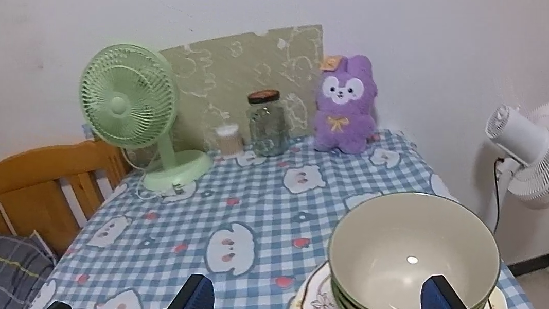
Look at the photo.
With the camera unmoved, the horizontal direction the white fan must move in to be centred is left.
In this picture, the white fan is positioned, with respect to the bowl at (400,240), to the right.
from the camera's view, the white fan is, relative to the jar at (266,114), on the right.
